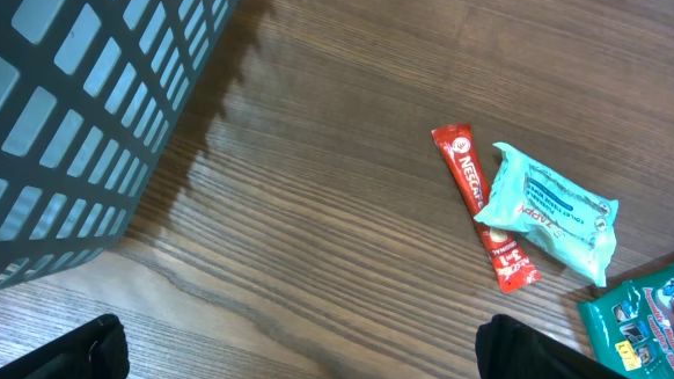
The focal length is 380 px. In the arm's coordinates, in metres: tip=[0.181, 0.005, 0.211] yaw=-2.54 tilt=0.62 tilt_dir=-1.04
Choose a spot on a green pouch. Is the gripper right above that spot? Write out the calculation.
Green pouch: at (629, 318)
Where the gripper would land: (293, 283)
Gap right in the image: about 0.283 m
Gap up in the image: about -0.027 m
Image right, in the arm's axes = (cos(yaw), sin(yaw)) = (cos(-2.54), sin(-2.54)) = (-0.824, -0.566)
Image up, in the arm's axes = (-sin(yaw), cos(yaw)) = (0.566, -0.824)
Move = gap right * image right + gap up * image up = 0.283 * (-0.824, -0.566) + (-0.027) * (0.566, -0.824) = (-0.248, -0.138) m
New position = tip + move = (0.181, 0.005) + (-0.248, -0.138) = (-0.067, -0.133) m
Length of the move = sqrt((-0.248)^2 + (-0.138)^2) = 0.284 m
Lined up (within 0.02 m)? 0.284 >= 0.02, so no
